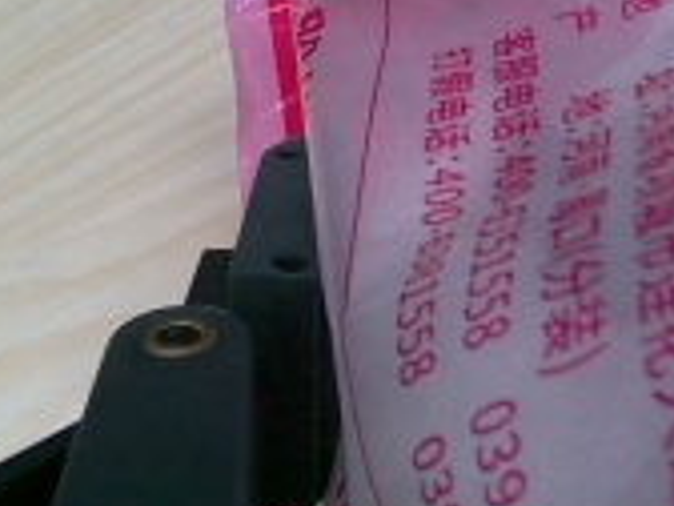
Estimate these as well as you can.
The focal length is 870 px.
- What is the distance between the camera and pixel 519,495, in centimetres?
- 6.4 centimetres.
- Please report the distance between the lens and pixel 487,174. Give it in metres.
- 0.083 metres.
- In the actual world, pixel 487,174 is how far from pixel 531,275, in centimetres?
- 1.5 centimetres.
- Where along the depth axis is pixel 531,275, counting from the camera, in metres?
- 0.072 metres.
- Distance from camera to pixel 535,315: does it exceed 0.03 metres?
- Yes.
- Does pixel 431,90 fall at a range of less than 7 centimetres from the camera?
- No.
